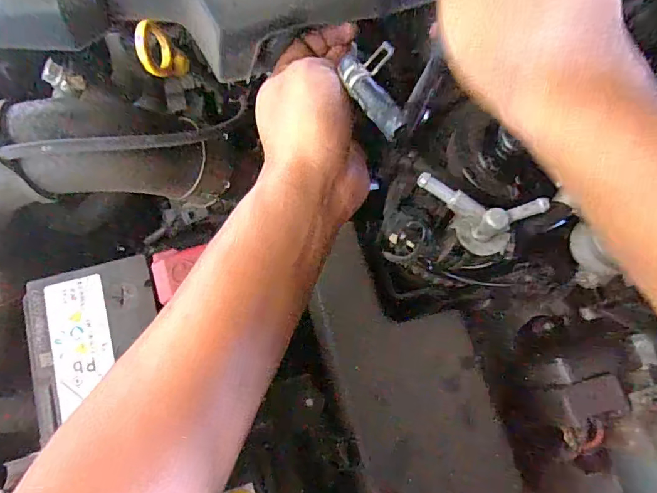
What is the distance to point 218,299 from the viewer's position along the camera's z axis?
220mm

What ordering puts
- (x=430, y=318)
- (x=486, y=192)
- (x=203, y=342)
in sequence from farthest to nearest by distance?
(x=430, y=318)
(x=486, y=192)
(x=203, y=342)

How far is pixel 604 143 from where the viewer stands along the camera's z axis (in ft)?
0.567

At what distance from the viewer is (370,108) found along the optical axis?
0.246 meters

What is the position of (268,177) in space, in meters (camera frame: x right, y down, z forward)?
(-0.034, -0.036, 0.240)

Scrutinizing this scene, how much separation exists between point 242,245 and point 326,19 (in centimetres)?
17.1

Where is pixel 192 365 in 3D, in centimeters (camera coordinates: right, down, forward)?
(-6.9, 6.1, 21.2)

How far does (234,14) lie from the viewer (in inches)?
11.11

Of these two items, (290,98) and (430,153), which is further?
(430,153)

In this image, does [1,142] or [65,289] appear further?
[65,289]

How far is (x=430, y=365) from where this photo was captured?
1.066ft

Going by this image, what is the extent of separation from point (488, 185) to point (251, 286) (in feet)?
0.542

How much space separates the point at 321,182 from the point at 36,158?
0.185 meters

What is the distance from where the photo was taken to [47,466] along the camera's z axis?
0.185 metres

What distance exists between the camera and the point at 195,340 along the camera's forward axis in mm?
213

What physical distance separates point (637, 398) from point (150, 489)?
1.067 feet

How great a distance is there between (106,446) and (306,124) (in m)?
0.191

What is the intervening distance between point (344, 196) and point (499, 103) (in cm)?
9.6

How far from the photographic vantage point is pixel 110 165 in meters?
0.297

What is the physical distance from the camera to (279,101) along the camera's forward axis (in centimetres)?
25.7

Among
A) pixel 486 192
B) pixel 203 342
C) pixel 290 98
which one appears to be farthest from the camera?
pixel 486 192

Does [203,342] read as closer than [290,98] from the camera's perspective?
Yes

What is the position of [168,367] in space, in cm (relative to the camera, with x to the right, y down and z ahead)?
(-7.9, 6.0, 20.6)
